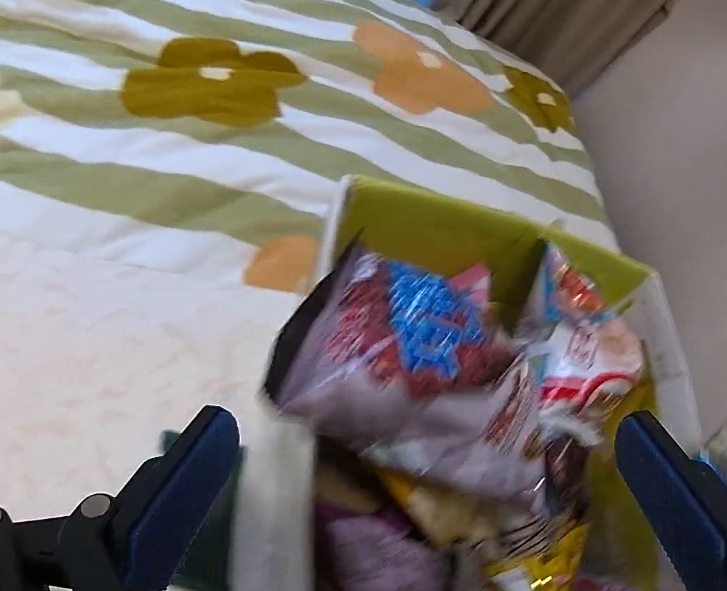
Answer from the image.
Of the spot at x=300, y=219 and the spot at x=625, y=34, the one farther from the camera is the spot at x=625, y=34.
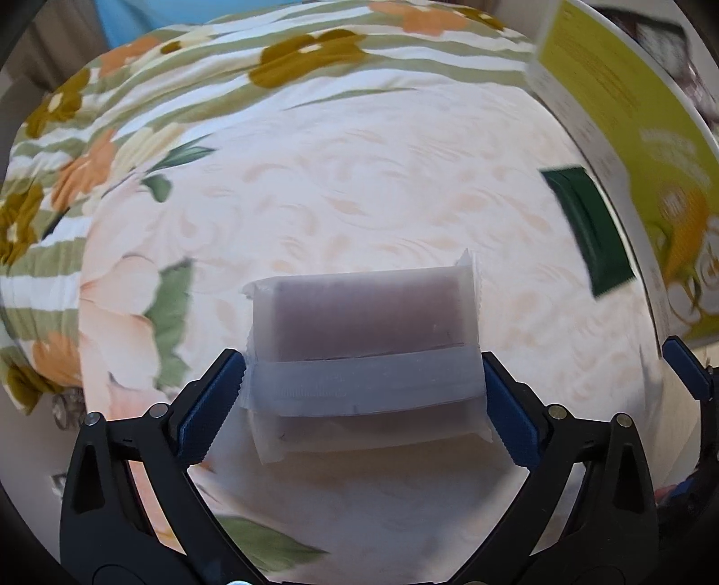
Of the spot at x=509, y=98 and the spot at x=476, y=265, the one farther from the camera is the spot at x=509, y=98.
